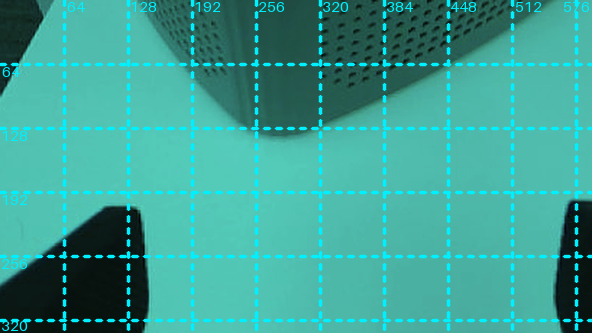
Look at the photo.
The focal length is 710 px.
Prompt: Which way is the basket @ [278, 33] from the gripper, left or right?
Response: Left for the basket @ [278, 33].

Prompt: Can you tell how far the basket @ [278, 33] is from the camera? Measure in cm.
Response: Estimated at 37.1 cm.

